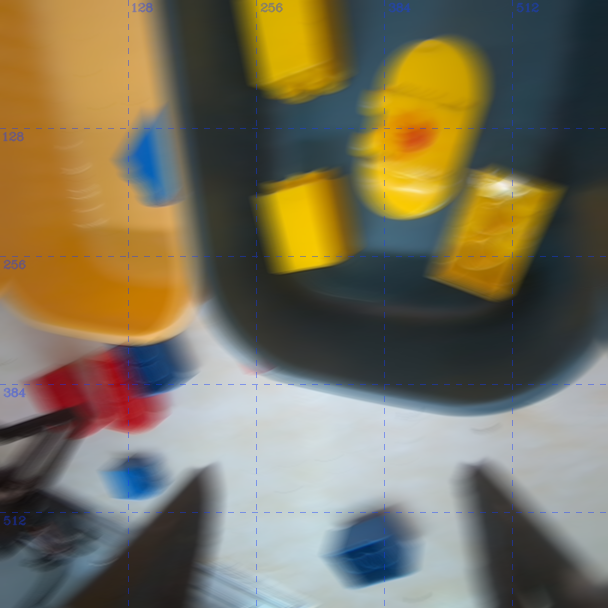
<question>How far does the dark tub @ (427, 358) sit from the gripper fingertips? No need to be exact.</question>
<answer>82 mm.</answer>
